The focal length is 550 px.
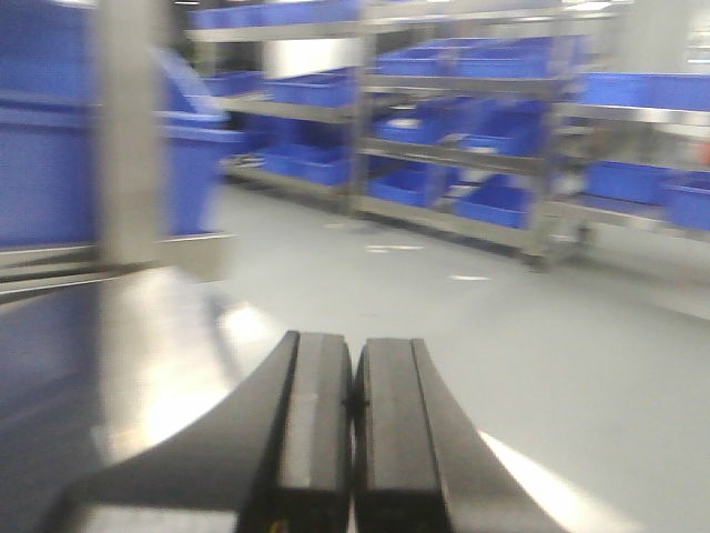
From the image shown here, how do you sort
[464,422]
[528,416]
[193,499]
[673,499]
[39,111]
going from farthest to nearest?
[528,416] → [673,499] → [39,111] → [464,422] → [193,499]

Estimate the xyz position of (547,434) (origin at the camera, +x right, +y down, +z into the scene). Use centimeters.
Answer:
(60.1, 56.5, 162.3)

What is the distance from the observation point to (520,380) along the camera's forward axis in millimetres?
1863

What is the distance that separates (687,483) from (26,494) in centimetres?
166.2

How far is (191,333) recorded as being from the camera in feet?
1.783

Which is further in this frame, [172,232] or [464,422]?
[172,232]

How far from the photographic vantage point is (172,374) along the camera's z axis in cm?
44.0

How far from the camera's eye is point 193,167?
2.409 feet

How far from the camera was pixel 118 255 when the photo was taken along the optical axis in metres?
0.592

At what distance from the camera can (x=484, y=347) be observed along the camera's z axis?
6.772 feet

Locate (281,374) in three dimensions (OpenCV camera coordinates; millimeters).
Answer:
(-11, 24, 98)

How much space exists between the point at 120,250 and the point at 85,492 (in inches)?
22.56

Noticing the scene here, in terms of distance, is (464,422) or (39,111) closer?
(464,422)

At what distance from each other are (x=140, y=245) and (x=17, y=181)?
0.492 feet

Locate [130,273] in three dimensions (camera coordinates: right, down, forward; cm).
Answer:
(-24.2, 3.6, 62.7)

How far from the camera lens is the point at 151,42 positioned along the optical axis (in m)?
0.608

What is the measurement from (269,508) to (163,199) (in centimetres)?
64.7

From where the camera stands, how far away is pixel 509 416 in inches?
66.69

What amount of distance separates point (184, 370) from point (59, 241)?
0.790ft

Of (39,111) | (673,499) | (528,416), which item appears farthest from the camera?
(528,416)

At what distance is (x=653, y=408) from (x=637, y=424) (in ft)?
0.403

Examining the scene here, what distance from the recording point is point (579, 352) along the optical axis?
2025 mm

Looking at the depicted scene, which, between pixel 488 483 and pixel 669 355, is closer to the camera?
pixel 488 483
